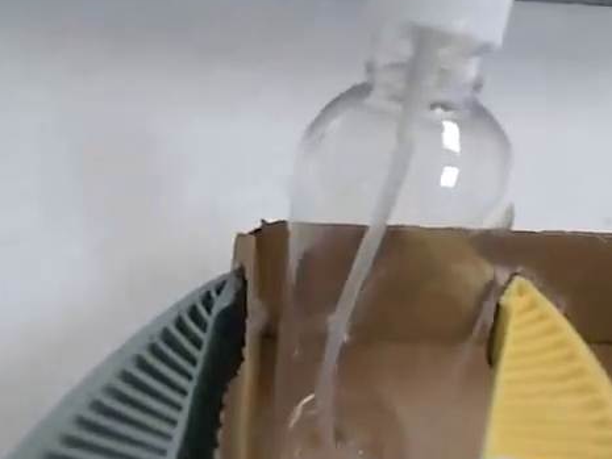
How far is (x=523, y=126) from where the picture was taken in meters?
0.272

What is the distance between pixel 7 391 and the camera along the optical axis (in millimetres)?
173

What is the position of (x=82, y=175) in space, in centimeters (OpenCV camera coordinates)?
(-8.8, -2.1, 23.1)

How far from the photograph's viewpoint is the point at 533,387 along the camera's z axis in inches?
3.99

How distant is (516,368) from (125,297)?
132 millimetres

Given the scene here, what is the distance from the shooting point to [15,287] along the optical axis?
19.6cm

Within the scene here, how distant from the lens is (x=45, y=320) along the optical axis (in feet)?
0.619

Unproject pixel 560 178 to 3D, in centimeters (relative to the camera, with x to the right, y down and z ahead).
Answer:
(10.6, -2.2, 25.0)

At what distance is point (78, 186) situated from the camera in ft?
0.745

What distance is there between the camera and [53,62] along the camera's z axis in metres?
0.278

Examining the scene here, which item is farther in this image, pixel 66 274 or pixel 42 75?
pixel 42 75

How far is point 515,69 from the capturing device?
30.3cm

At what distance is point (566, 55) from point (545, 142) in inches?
3.11

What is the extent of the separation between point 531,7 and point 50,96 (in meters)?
0.266

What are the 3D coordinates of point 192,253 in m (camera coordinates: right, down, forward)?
(-0.040, 0.008, 0.210)

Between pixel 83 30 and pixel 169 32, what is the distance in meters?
0.043

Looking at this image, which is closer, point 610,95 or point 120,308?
point 120,308

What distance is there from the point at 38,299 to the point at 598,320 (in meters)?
0.178

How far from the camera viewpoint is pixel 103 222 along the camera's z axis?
0.710ft

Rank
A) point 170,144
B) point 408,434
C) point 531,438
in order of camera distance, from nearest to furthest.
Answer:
point 531,438 → point 408,434 → point 170,144

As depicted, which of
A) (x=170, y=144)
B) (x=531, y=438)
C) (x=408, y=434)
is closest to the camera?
(x=531, y=438)

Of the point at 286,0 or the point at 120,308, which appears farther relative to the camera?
the point at 286,0

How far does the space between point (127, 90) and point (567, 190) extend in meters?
0.197
